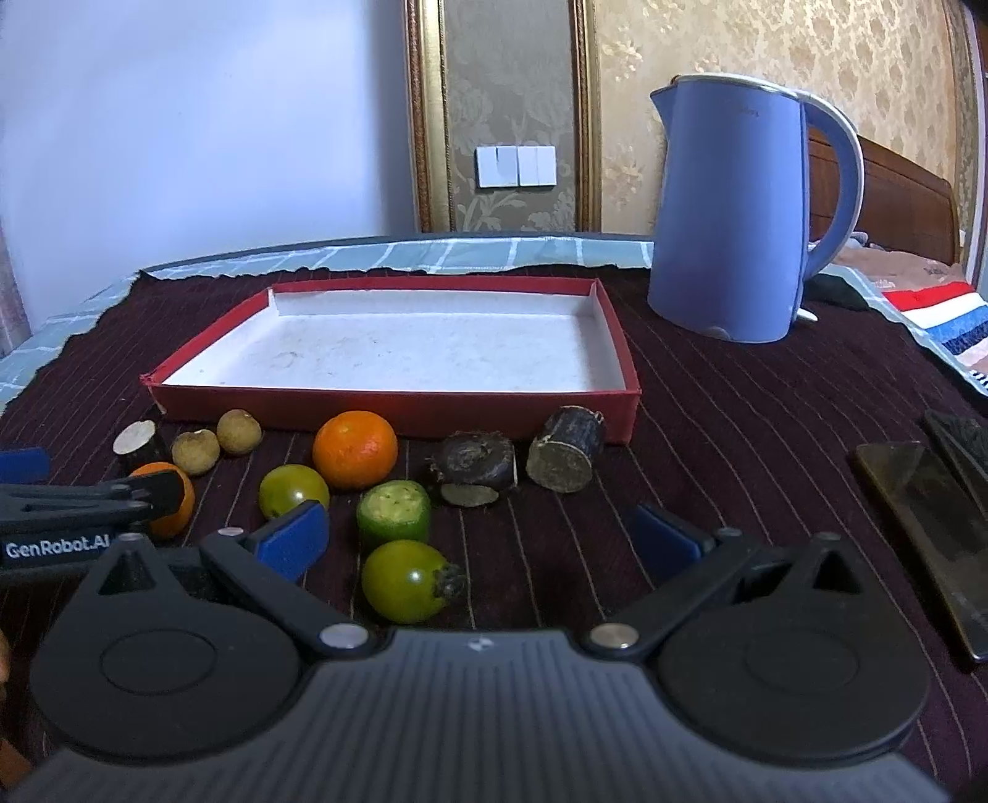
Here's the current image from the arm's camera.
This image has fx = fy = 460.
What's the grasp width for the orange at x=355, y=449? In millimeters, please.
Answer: 43 mm
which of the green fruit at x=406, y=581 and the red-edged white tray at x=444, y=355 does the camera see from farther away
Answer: the red-edged white tray
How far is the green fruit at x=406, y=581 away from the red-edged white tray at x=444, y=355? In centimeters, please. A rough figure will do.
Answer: 22 cm
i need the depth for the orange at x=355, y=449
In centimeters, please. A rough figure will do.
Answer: 22 cm
